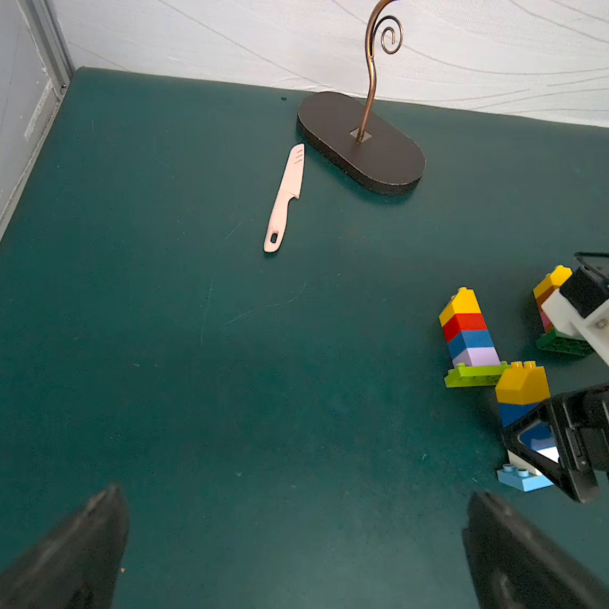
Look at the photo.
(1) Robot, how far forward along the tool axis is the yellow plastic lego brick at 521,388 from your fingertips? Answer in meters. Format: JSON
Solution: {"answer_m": 0.19}
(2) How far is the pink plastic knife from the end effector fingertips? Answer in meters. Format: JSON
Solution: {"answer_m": 0.44}
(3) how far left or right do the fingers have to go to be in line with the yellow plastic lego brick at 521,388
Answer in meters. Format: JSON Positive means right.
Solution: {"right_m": 0.20}
